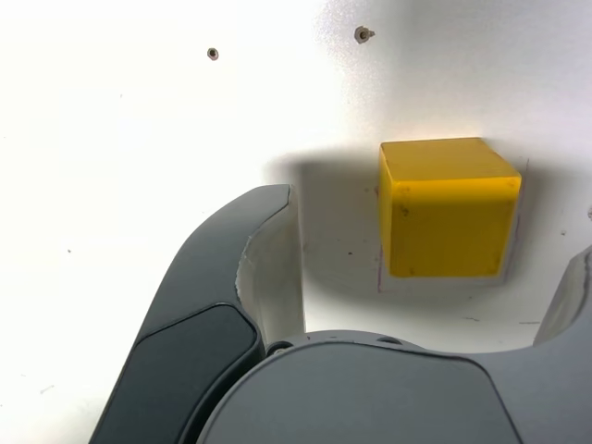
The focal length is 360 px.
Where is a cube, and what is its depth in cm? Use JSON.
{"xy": [449, 208], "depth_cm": 12.0}
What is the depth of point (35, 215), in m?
0.191
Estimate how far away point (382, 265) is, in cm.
18.3
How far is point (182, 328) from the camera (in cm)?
7.1
